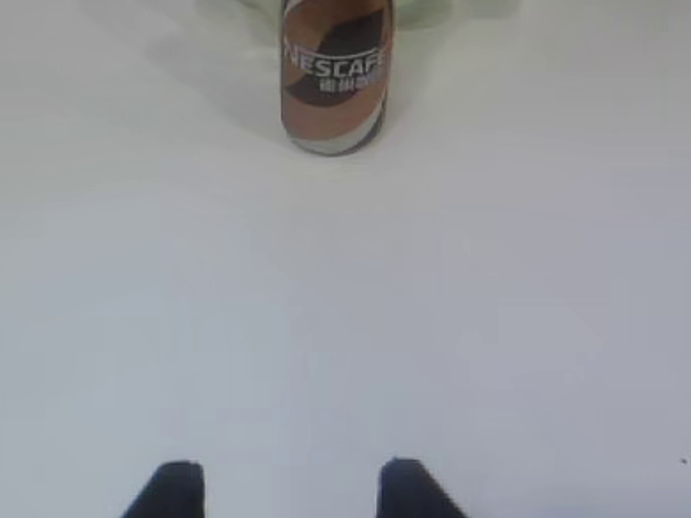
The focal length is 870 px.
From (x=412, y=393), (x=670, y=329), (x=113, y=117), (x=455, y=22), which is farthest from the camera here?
(x=455, y=22)

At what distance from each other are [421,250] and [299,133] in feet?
0.308

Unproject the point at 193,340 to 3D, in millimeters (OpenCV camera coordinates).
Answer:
(-70, 37, 394)

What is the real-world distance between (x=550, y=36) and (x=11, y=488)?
40.5 centimetres

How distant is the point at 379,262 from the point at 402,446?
0.329 ft

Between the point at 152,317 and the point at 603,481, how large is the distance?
208mm

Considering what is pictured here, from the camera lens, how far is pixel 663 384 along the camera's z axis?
0.393 metres

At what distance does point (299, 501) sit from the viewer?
347 mm

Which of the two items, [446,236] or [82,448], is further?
[446,236]

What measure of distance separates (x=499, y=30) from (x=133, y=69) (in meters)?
0.225

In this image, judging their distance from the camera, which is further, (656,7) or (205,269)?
(656,7)

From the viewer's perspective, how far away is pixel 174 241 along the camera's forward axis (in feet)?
1.414

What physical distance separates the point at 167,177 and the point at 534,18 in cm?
25.9

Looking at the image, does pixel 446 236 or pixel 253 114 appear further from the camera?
pixel 253 114

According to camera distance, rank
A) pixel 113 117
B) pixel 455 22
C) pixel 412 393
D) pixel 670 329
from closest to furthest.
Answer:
pixel 412 393
pixel 670 329
pixel 113 117
pixel 455 22

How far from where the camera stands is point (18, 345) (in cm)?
38.7

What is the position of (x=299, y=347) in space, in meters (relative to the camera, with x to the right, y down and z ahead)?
(-0.021, 0.040, 0.394)

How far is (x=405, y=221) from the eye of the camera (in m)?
0.447

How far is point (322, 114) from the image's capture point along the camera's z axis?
0.452m

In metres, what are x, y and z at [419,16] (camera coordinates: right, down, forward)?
(0.045, -0.151, 0.556)

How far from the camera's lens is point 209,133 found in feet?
1.585

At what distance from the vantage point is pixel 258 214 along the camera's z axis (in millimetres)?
446

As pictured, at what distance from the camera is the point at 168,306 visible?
406 mm
